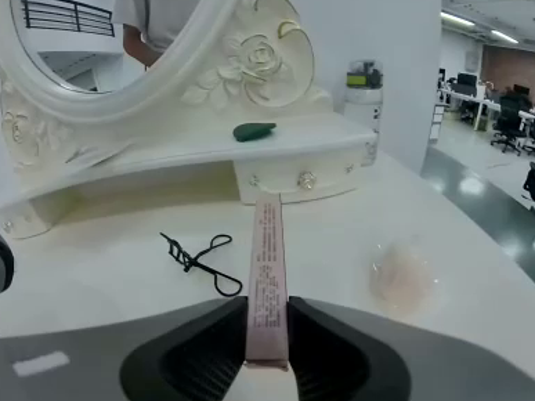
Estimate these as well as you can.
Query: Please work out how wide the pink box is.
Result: about 2.1 cm
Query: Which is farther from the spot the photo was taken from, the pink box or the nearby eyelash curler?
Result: the nearby eyelash curler
